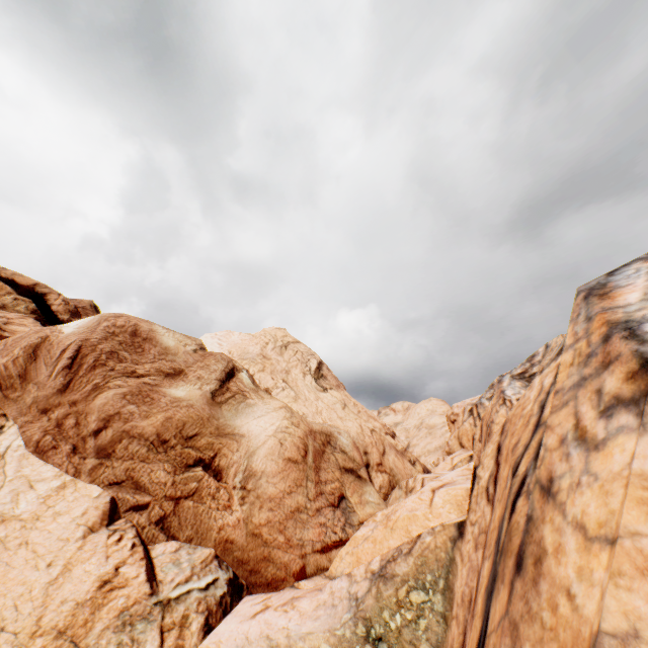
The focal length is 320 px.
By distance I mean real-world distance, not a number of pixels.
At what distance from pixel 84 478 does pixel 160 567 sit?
4.51 meters

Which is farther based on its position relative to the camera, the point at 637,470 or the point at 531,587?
the point at 531,587

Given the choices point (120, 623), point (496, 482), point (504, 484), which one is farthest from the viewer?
point (120, 623)

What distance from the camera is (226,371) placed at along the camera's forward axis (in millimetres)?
16781

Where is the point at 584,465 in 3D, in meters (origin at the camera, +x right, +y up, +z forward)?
(2.27, -1.23, 2.82)

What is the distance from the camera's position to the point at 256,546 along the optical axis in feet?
40.8

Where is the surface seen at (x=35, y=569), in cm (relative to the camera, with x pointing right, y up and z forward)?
(-808, -689, 909)

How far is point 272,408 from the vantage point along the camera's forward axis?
15945 millimetres

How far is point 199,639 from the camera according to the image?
9.30 m

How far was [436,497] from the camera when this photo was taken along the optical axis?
12469 mm

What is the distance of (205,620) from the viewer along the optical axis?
970 centimetres

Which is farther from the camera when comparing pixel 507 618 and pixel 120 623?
pixel 120 623

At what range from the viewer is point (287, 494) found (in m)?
13.4

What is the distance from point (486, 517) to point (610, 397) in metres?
4.98

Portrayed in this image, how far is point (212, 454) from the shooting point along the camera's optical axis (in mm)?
13555

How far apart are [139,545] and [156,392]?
19.6ft

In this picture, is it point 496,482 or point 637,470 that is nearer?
point 637,470

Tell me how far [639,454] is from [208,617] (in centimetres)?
1240

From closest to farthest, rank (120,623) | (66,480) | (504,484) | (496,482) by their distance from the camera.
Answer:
(504,484) → (496,482) → (120,623) → (66,480)

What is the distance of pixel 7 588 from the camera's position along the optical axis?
28.2ft

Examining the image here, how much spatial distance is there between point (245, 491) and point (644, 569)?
13.2 meters

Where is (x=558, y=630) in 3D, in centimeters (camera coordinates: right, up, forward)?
(170, -222, 235)

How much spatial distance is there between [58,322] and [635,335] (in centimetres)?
4107
